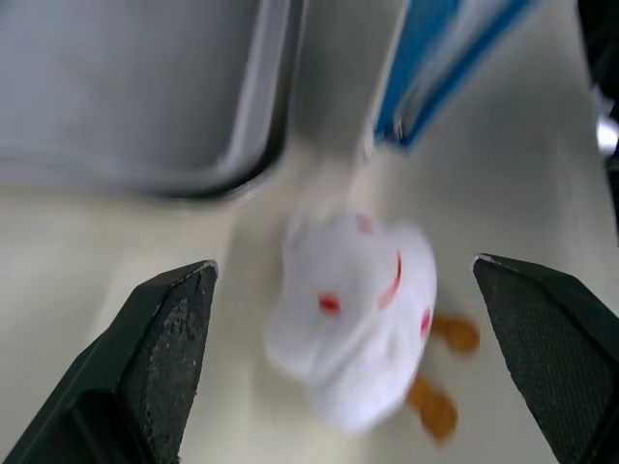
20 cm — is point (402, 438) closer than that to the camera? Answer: yep
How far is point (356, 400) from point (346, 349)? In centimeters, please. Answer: about 1.8 cm
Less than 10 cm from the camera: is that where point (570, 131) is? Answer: nope
